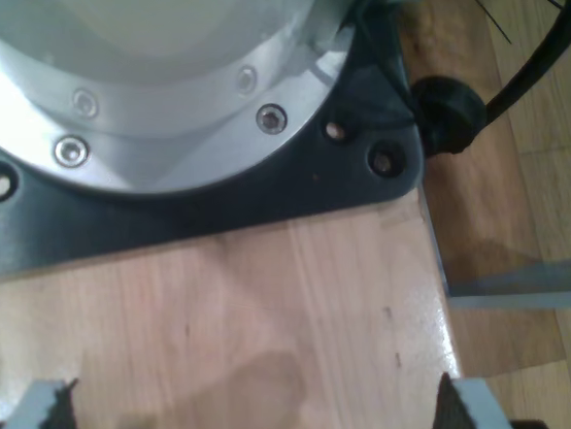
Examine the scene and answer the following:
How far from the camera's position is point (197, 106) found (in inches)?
4.66

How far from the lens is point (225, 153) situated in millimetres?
160

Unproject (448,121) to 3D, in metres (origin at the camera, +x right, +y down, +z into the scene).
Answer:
(0.048, -0.027, 0.186)

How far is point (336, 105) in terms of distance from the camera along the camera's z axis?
0.568 ft

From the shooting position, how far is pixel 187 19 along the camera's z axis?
84 millimetres

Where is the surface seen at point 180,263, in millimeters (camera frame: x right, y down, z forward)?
(-29, 14, 176)

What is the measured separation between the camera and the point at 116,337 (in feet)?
0.559

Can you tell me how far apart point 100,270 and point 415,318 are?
9.1 centimetres

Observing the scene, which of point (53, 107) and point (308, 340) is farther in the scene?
point (308, 340)

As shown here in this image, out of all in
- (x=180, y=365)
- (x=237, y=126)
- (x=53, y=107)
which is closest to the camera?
(x=53, y=107)

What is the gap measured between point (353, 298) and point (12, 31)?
0.397 ft

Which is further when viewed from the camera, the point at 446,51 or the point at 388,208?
the point at 446,51

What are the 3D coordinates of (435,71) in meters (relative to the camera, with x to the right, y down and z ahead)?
(0.256, -0.243, 1.089)

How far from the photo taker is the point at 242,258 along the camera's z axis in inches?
7.04

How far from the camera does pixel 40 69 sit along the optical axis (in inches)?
3.97

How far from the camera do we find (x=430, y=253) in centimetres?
18.7

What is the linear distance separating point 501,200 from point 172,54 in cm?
105.8

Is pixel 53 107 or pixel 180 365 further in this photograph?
pixel 180 365

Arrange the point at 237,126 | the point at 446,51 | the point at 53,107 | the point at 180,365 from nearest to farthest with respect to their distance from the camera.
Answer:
1. the point at 53,107
2. the point at 237,126
3. the point at 180,365
4. the point at 446,51

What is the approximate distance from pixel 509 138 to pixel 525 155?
3.9cm

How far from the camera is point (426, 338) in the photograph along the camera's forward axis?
183 mm

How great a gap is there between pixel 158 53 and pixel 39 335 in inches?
4.12

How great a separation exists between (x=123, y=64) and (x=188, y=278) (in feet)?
0.296
